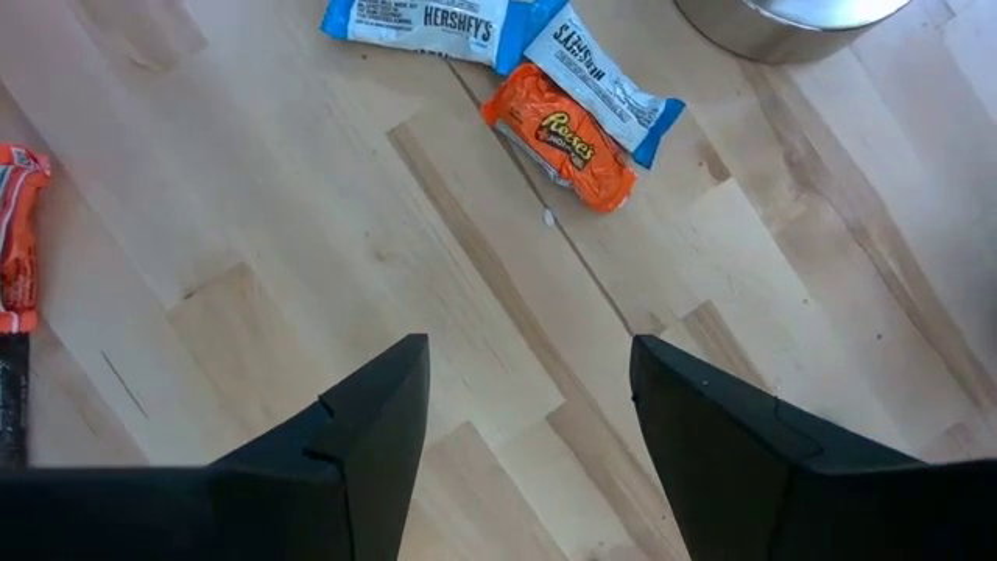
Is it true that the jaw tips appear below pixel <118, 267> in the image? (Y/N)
Y
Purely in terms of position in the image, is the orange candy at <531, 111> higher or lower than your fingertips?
higher
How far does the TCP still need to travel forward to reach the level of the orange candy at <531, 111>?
14.3 cm
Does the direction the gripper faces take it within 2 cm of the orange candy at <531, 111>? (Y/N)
N
